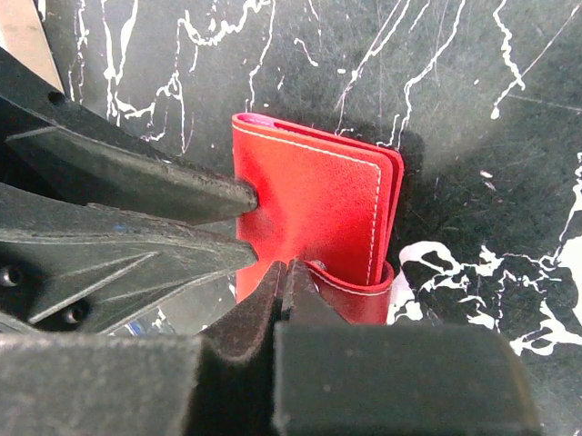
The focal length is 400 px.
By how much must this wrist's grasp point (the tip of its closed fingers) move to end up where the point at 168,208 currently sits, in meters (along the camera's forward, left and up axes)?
(0.018, 0.050, 0.023)

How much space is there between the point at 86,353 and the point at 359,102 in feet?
0.398

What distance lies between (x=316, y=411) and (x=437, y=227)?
11.2 centimetres

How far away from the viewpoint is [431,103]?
0.391 ft

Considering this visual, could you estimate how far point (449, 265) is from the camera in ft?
0.433

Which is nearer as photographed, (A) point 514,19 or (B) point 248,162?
(A) point 514,19

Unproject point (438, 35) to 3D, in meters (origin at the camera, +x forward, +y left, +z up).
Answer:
(0.112, -0.043, 0.052)

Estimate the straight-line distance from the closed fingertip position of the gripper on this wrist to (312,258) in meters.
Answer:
0.013

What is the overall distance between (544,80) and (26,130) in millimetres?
160

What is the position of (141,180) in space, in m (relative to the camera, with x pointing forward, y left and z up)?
(0.154, 0.057, 0.014)

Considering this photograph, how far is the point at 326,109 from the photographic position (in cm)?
14.6

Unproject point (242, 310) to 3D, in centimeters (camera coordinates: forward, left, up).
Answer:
(9.4, 1.1, -2.2)

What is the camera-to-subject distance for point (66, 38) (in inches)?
10.35

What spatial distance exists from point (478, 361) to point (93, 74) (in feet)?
0.929

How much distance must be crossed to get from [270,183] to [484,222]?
0.081 meters

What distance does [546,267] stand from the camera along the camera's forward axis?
111 mm

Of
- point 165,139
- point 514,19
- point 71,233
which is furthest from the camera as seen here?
point 165,139

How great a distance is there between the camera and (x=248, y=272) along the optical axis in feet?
0.611

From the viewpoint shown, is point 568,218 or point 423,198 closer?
point 568,218

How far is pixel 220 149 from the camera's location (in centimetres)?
19.3

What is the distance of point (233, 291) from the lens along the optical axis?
228 mm

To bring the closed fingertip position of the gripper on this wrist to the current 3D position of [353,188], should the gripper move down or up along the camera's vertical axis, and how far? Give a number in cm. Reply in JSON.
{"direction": "up", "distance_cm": 2.9}

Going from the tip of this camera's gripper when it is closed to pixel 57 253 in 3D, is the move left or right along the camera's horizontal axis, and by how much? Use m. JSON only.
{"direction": "left", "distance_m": 0.075}

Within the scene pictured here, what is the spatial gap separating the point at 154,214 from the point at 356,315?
9.3 cm

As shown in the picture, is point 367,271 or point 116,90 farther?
point 116,90

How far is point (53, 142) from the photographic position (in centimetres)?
13.9

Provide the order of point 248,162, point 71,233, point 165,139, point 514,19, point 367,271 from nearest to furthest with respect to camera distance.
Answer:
point 514,19 → point 71,233 → point 367,271 → point 248,162 → point 165,139
